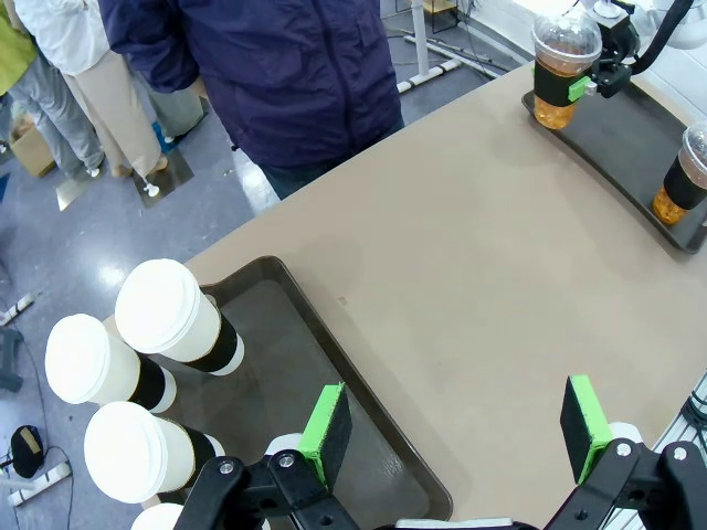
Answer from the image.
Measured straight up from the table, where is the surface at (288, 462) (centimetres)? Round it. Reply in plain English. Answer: The surface at (288, 462) is 36 cm above the table.
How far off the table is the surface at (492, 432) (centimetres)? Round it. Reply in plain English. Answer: Measured up from the table, the surface at (492, 432) is at 0 cm.
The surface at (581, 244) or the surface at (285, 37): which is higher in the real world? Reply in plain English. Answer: The one that's higher is the surface at (285, 37).
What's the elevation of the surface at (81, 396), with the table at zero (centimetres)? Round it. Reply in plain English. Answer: Measured up from the table, the surface at (81, 396) is at 17 cm.
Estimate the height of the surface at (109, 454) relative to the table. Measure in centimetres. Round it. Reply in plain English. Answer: Relative to the table, the height of the surface at (109, 454) is 17 cm.
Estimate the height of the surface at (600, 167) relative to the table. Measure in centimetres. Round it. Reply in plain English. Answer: Measured up from the table, the surface at (600, 167) is at 2 cm.
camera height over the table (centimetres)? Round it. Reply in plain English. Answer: The camera is 46 cm above the table.
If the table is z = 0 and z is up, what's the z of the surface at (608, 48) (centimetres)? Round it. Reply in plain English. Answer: The surface at (608, 48) is 20 cm above the table.
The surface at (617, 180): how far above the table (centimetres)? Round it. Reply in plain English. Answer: The surface at (617, 180) is 2 cm above the table.
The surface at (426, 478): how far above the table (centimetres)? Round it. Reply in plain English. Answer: Measured up from the table, the surface at (426, 478) is at 2 cm.
